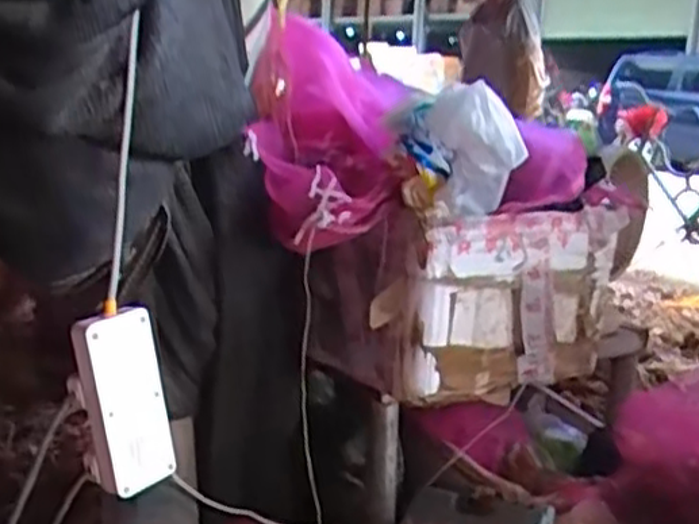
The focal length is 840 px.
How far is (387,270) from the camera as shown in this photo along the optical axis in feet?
3.605

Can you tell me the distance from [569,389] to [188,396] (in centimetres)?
99.5

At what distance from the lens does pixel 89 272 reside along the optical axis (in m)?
0.946

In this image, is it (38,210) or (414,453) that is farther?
(414,453)

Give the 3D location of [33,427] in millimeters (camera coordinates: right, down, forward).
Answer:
(-783, 410, 2053)

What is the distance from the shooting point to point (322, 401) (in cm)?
142.6

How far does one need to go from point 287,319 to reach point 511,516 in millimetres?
454

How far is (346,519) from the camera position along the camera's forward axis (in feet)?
4.283

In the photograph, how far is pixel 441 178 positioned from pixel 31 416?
143.9 cm

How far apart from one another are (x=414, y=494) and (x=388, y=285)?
1.507 feet

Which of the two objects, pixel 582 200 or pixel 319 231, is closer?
pixel 319 231

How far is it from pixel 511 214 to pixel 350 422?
498 mm

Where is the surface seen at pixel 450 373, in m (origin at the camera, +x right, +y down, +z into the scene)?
(0.134, 0.148, 1.108)

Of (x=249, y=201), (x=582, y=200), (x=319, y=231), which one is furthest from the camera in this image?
(x=582, y=200)

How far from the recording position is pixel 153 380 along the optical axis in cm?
91.6

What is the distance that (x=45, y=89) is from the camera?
0.789 metres

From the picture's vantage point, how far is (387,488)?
51.28 inches

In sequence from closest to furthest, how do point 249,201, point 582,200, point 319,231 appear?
point 319,231 → point 249,201 → point 582,200

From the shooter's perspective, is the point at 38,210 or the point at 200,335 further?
the point at 200,335

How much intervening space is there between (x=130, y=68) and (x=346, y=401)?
71.5cm

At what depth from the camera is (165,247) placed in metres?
1.012

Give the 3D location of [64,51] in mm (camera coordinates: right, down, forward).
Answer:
(-263, -194, 768)

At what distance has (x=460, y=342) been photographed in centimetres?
112.8
